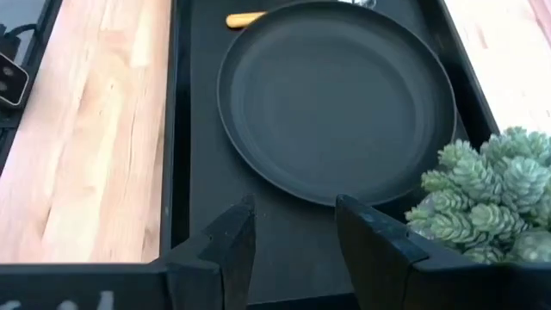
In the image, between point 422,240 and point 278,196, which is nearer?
point 422,240

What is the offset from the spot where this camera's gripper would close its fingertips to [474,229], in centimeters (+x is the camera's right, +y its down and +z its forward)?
(11.8, 2.8, 6.7)

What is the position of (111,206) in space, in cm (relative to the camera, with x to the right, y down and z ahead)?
(-15.8, 4.8, 27.1)

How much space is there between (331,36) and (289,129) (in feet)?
0.462

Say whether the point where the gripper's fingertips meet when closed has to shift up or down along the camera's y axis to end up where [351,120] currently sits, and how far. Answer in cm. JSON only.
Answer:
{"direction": "up", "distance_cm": 6.0}

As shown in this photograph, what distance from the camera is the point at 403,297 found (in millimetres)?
64

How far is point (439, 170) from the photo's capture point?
0.271 meters

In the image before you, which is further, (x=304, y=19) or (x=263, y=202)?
(x=304, y=19)

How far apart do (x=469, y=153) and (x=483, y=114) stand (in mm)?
147

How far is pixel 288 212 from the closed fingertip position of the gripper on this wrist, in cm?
17.1

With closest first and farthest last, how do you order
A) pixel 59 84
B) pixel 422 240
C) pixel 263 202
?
1. pixel 422 240
2. pixel 263 202
3. pixel 59 84

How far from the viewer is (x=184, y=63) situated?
324mm

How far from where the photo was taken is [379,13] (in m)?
0.336

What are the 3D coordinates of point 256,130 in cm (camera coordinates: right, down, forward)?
(-1.8, -2.9, 29.8)

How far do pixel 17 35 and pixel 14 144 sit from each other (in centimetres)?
12.7

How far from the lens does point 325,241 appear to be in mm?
269

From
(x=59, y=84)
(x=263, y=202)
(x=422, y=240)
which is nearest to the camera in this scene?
(x=422, y=240)

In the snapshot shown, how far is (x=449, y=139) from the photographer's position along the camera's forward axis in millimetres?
279

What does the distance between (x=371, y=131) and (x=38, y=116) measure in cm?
36.6

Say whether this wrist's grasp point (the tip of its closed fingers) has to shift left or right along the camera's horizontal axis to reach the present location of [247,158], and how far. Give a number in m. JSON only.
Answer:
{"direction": "left", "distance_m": 0.035}

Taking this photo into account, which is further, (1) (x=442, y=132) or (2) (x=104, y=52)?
(2) (x=104, y=52)

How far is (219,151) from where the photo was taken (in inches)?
11.61

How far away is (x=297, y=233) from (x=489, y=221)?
153 millimetres

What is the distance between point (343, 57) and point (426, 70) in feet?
0.314

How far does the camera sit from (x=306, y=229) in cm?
27.2

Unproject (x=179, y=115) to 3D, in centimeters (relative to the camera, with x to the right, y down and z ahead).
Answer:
(-9.9, -4.4, 29.3)

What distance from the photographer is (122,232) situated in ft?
0.861
